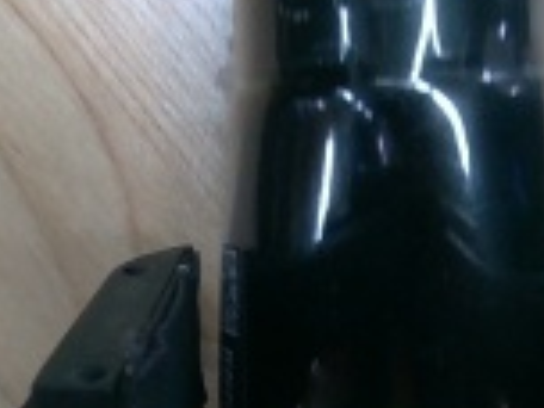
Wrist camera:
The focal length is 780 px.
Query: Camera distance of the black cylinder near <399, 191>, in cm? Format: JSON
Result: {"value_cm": 7.1}
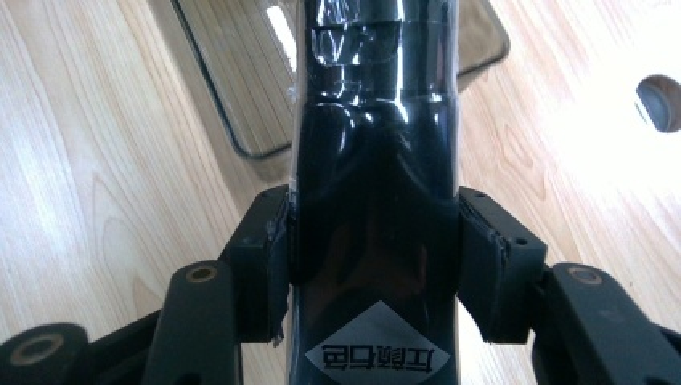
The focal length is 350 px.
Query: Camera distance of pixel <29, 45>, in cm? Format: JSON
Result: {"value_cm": 23.5}
